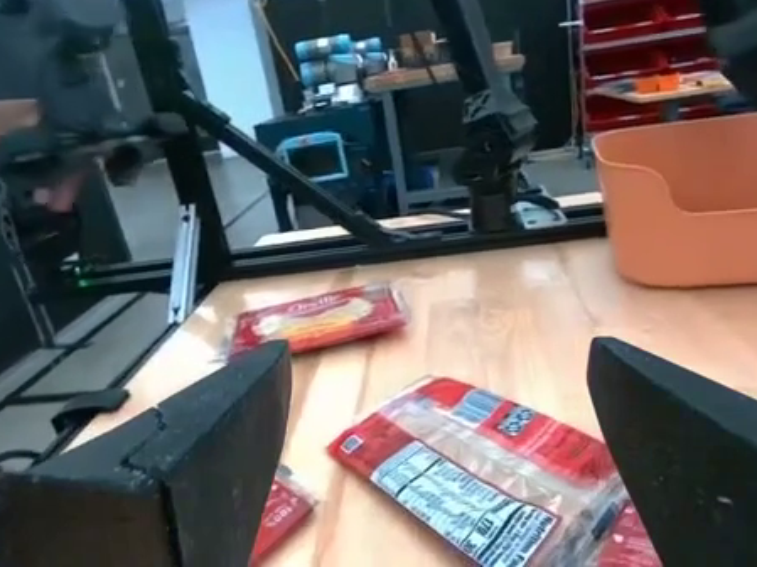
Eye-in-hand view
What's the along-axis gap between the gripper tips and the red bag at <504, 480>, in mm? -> About 133 mm along the axis.
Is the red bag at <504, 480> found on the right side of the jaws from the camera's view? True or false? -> true
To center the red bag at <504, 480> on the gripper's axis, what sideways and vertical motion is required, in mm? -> It's 52 mm right and 150 mm down in the gripper's frame.
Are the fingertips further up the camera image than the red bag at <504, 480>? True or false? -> True.
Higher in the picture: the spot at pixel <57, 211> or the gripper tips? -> In the picture, the spot at pixel <57, 211> appears higher than the gripper tips.
